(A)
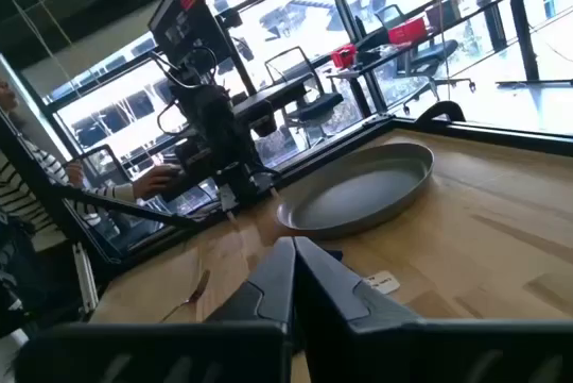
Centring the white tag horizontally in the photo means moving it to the left.
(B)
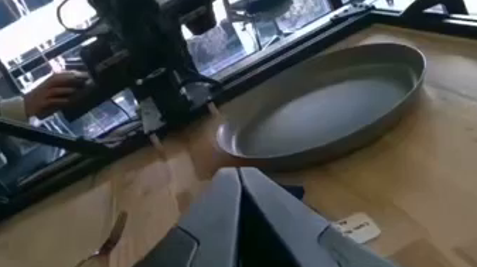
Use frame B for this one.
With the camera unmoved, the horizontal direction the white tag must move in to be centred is left.
